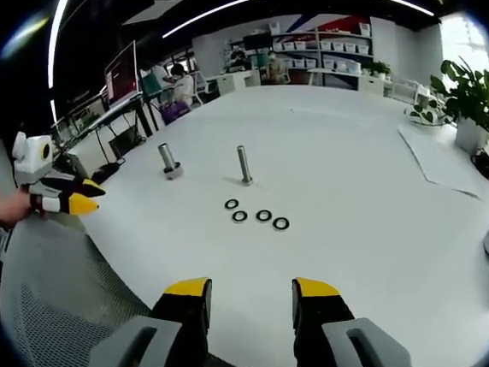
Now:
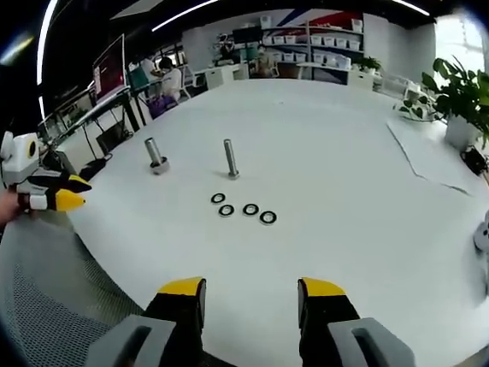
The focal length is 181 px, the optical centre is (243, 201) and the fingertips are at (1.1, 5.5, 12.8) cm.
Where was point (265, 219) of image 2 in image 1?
[278, 225]
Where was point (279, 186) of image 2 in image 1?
[292, 192]
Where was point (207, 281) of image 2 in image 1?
[212, 282]
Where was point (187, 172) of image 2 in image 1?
[201, 177]
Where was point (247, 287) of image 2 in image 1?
[256, 292]
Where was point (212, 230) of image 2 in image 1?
[224, 235]
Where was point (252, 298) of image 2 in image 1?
[260, 302]
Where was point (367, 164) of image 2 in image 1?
[378, 170]
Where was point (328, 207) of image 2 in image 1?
[340, 213]
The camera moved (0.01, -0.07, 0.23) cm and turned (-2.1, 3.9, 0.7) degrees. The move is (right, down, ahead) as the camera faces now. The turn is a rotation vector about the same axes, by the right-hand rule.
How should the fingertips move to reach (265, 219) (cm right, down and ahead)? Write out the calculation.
In image 1: (278, 225)
Lens distortion: small
Corrected for the turn = (278, 225) rotated by (2.1, -3.9, -0.7) degrees = (265, 218)
Disparity in y = 218 - 219 = -1 px, too small to triangulate
Depth: about 20.9 cm
Right of the camera = (x - centre x) * depth / focal length = (265 - 243) * 20.9 / 181 = 2.5 cm
Down from the camera = (y - centre y) * depth / focal length = (219 - 201) * 20.9 / 181 = 2.1 cm
Offset = (right, down, depth) - fingertips = (2.5, 2.1, 20.9) - (1.1, 5.5, 12.8) = (1.4, -3.4, 8.1) cm
Between the fingers? no
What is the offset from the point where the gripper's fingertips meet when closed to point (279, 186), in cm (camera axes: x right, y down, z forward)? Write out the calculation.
In image 1: (292, 192)
Lens distortion: small
Corrected for the turn = (292, 192) rotated by (2.1, -3.9, -0.7) degrees = (279, 185)
Disparity in y = 185 - 186 = -1 px, too small to triangulate
Depth: about 24.4 cm
Right of the camera = (x - centre x) * depth / focal length = (279 - 243) * 24.4 / 181 = 4.9 cm
Down from the camera = (y - centre y) * depth / focal length = (186 - 201) * 24.4 / 181 = -2.0 cm
Offset = (right, down, depth) - fingertips = (4.9, -2.0, 24.4) - (1.1, 5.5, 12.8) = (3.8, -7.5, 11.6) cm
Between the fingers? no
